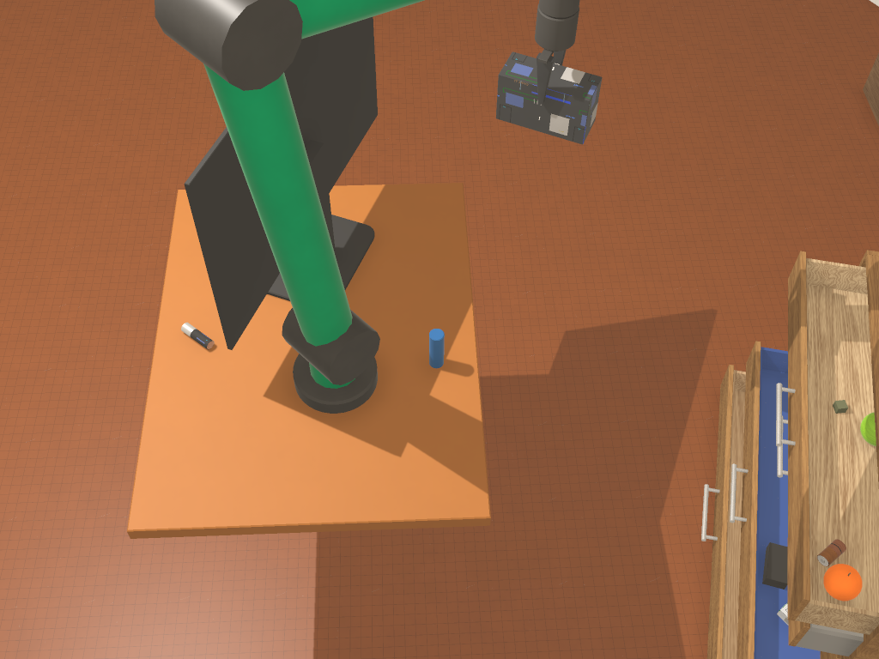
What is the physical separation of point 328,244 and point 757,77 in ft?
7.877

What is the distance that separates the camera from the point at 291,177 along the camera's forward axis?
50.55 inches

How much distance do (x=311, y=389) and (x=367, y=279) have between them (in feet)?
0.928

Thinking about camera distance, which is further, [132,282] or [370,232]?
[132,282]

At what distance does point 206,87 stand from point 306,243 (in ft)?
6.995

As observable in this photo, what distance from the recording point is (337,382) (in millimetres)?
1653

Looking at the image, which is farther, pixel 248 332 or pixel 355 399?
pixel 248 332

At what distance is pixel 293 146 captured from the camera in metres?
1.252

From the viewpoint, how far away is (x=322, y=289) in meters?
1.491

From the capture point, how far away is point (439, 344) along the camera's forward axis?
1.730m

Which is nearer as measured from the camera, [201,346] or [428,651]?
[201,346]

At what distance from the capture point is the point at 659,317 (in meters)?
2.786

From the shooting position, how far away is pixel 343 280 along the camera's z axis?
1.892m

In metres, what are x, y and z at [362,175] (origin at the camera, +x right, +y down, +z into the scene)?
(-0.232, -0.466, 3.098)

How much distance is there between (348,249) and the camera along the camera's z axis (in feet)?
6.356

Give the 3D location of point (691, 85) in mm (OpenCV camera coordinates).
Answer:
(827, -801, 3364)

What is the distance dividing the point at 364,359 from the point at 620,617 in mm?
994

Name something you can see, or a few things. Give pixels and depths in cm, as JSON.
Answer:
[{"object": "box", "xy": [560, 103], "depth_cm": 167.8}, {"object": "cylinder", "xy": [436, 347], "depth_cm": 173.7}]
